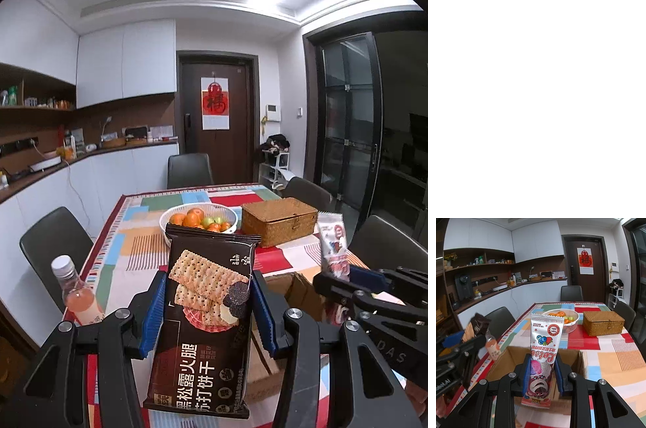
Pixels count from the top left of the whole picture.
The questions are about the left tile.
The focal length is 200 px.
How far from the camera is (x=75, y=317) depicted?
0.268 meters

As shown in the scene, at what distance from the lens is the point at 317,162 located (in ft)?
5.946

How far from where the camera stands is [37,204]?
0.815 metres

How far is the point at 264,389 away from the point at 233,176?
2.553 metres

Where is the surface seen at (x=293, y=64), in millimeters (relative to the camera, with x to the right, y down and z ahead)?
(883, -1664, 1660)

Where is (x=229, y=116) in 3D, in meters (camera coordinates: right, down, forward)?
(0.193, -1.193, 2.287)

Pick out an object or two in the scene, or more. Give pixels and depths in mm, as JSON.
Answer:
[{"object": "dark brown cracker packet", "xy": [204, 323], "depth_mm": 92}, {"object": "open cardboard box", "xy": [296, 290], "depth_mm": 298}, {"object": "pink drink bottle", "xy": [77, 293], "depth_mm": 265}, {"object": "wicker box", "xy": [278, 219], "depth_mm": 600}]

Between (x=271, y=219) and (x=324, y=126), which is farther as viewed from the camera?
(x=324, y=126)

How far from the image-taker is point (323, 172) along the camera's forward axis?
180.8 cm

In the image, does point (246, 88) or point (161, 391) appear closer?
point (161, 391)

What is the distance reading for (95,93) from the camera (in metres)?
1.436

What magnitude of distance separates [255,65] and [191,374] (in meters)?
2.652

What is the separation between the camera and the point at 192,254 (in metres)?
0.115

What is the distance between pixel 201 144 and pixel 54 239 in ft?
6.631

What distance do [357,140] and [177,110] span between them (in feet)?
5.854

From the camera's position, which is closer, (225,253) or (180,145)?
(225,253)

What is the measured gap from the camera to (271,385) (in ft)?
0.546

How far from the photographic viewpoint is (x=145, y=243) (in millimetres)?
654
